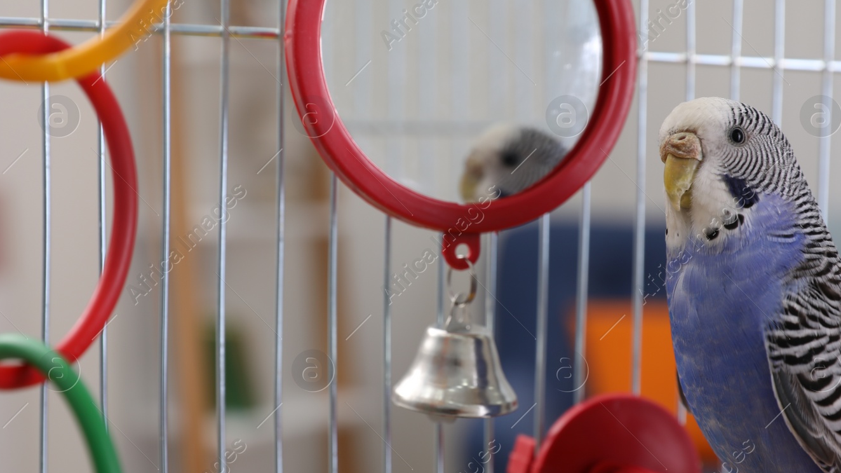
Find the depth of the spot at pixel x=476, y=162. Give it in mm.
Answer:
241
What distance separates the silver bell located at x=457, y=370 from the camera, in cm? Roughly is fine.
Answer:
24
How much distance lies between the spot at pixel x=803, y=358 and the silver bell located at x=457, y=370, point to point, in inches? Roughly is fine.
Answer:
3
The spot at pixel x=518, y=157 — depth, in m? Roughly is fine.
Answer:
0.24
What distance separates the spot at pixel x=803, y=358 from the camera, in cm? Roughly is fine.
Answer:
21
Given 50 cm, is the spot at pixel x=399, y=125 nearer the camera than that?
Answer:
yes
